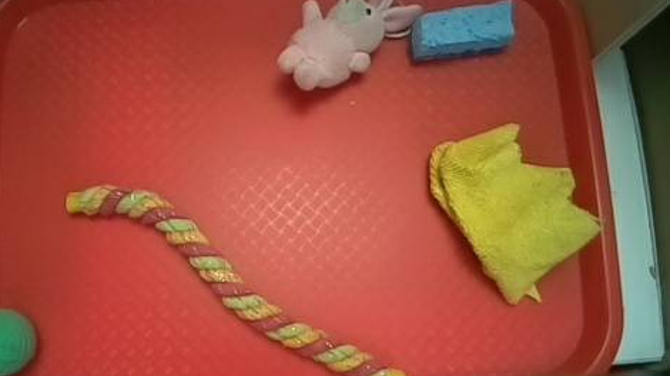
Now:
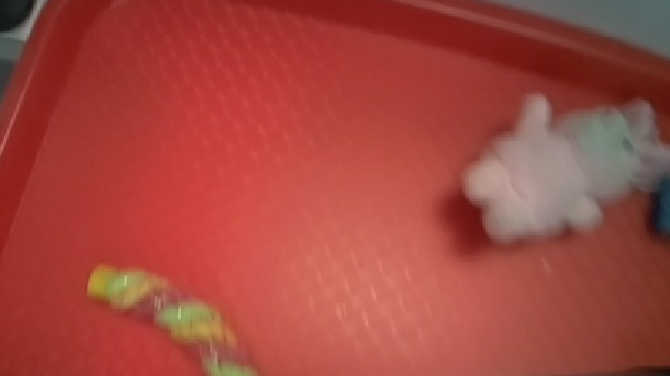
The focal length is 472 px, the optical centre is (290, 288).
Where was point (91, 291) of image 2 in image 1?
[70, 209]
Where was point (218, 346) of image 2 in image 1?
[164, 211]
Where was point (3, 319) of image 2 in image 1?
[14, 251]
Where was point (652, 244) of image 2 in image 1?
[415, 69]
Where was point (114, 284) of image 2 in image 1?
[84, 198]
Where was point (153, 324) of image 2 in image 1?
[116, 214]
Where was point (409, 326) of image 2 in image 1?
[279, 165]
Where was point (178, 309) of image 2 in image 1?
[131, 197]
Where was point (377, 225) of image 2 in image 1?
[239, 111]
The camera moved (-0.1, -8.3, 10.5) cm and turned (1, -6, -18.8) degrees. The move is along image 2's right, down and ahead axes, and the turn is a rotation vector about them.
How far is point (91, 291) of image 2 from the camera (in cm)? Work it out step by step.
Same point in image 1: (70, 209)
Lens distortion: small
With the camera's turn undone = (70, 209) rotated by (-1, 6, 18.8) degrees = (161, 164)
Disparity in y = 164 - 291 = -127 px
Pixels from centre = 164 - 288 = -124 px
Depth = (focal length · move down - pixels from centre · move ahead) / disparity = (472 · (-8.3) - (-124) · 10.5) / (-127) = (-3917.6 - (-1302)) / (-127) = -2615.6 / (-127) = 20.6 cm
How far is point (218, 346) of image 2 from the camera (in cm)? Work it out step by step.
Same point in image 1: (164, 211)
Lens distortion: small
With the camera's turn undone = (164, 211) rotated by (-1, 6, 18.8) degrees = (244, 193)
Disparity in y = 193 - 346 = -153 px
Pixels from centre = 193 - 288 = -95 px
Depth = (focal length · move down - pixels from centre · move ahead) / disparity = (472 · (-8.3) - (-95) · 10.5) / (-153) = (-3917.6 - (-997.5)) / (-153) = -2920.1 / (-153) = 19.1 cm
